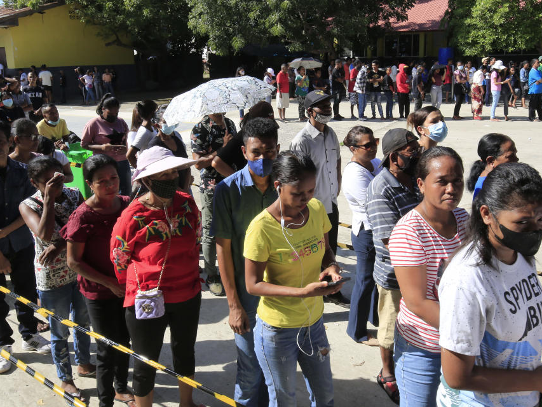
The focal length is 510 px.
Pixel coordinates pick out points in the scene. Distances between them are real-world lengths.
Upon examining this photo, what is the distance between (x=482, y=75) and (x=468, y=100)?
5078 mm

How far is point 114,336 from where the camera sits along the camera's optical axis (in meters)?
3.64

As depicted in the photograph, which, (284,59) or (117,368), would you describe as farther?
(284,59)

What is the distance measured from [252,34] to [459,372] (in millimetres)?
23419

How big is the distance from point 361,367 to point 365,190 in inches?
57.4

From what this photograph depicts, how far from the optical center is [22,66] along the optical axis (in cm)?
2712

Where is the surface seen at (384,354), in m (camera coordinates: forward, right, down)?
(3.80, 0.85, 1.13)

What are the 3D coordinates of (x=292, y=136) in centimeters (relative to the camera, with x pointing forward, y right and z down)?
(1434, 61, -189)

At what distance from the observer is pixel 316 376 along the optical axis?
2.92 meters

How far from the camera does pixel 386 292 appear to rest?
11.6 ft

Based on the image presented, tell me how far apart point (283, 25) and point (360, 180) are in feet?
66.4

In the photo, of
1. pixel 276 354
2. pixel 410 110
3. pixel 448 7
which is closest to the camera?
pixel 276 354

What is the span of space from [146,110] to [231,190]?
11.3ft

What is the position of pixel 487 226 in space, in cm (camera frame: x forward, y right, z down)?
(198, 84, 9)

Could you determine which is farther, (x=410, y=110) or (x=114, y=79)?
(x=114, y=79)

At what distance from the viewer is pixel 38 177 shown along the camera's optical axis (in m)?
3.88

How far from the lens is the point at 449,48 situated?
85.9 ft

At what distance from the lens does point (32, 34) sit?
27338 millimetres

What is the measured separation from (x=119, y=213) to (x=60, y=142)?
398 cm

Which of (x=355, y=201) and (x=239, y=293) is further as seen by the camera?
(x=355, y=201)

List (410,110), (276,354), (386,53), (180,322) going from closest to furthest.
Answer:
(276,354), (180,322), (410,110), (386,53)

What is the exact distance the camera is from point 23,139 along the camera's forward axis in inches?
191

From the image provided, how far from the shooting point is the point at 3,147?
4397mm
